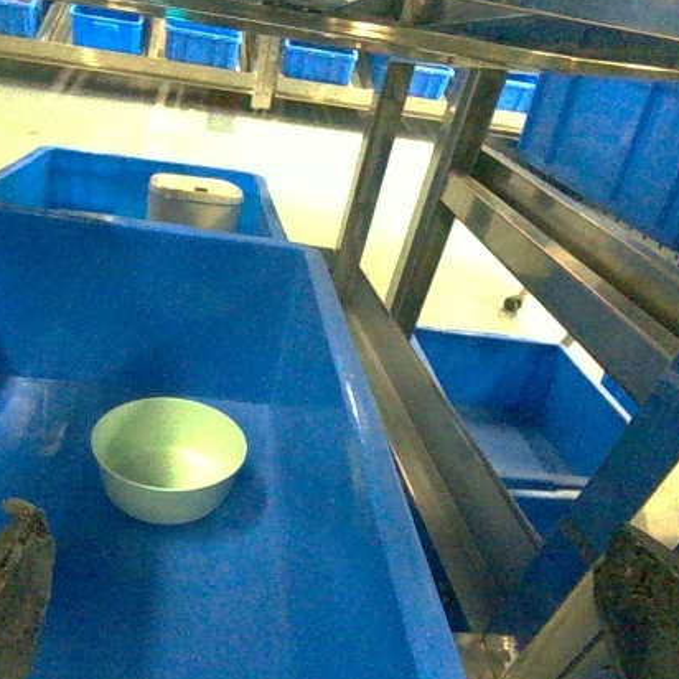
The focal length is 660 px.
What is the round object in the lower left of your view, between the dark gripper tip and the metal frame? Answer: A pale green bowl
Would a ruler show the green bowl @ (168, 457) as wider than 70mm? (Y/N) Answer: Y.
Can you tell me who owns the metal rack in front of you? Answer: I can't tell who owns the rack from this picture.
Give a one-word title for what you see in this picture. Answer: Storage
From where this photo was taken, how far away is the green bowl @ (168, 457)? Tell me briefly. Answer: Somewhere near 567mm.
